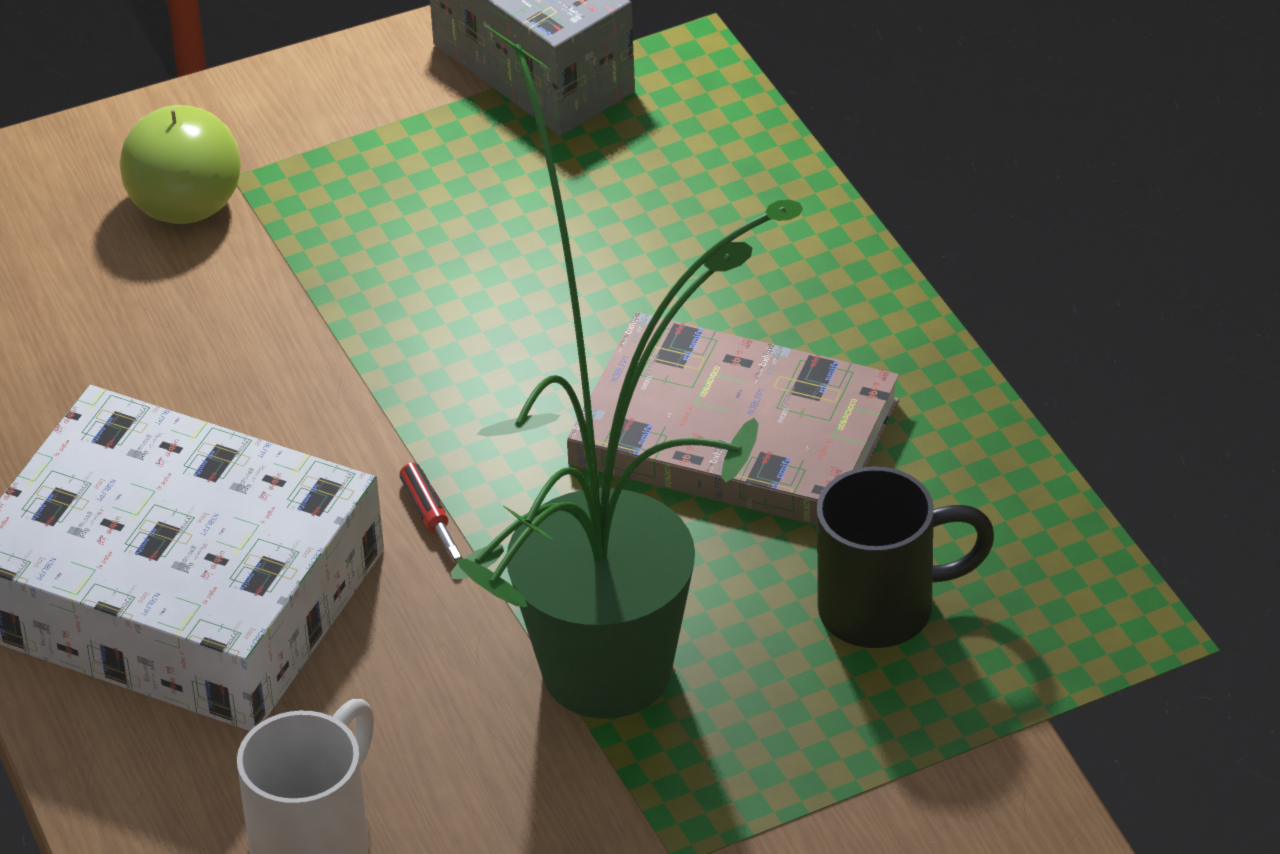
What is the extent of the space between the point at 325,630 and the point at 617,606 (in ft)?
0.691

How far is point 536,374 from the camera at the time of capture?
2883 millimetres

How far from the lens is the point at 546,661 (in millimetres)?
2657

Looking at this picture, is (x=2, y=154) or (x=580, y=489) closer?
(x=580, y=489)

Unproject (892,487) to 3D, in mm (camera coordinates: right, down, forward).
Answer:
(146, 35, 2706)

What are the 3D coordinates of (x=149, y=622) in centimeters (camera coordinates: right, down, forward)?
(-27.8, 11.1, 266.0)

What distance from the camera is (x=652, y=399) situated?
283.3 centimetres

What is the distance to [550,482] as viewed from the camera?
2499 mm

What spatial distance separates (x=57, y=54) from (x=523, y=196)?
1.600m

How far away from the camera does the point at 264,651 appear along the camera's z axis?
2658 mm

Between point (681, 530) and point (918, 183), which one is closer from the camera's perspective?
point (681, 530)

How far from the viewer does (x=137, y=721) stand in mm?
2691

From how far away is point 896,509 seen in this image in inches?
106.98

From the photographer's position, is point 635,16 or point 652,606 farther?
point 635,16

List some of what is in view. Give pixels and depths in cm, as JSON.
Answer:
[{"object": "box", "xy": [180, 555], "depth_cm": 269.6}, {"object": "mug", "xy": [884, 555], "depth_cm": 265.7}]

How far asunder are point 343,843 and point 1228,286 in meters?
1.820

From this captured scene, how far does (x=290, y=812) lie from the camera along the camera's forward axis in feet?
8.363

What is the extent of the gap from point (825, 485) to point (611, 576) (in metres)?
0.202
